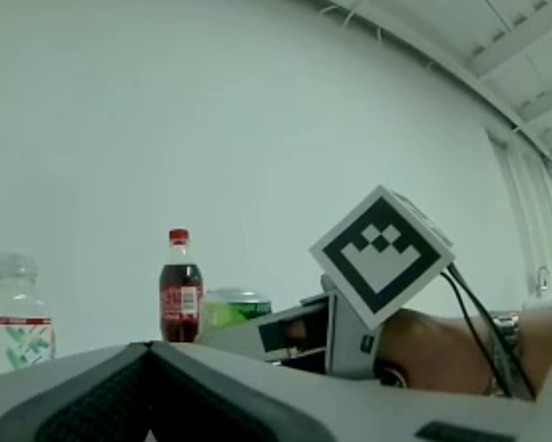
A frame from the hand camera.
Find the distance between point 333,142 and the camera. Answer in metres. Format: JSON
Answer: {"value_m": 1.315}
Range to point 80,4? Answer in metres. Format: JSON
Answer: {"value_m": 0.772}
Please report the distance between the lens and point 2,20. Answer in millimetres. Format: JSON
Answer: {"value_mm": 575}
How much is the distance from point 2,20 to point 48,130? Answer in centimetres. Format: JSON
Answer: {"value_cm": 49.2}
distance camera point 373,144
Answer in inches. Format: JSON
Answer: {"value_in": 58.8}
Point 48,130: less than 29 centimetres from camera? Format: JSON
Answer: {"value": false}
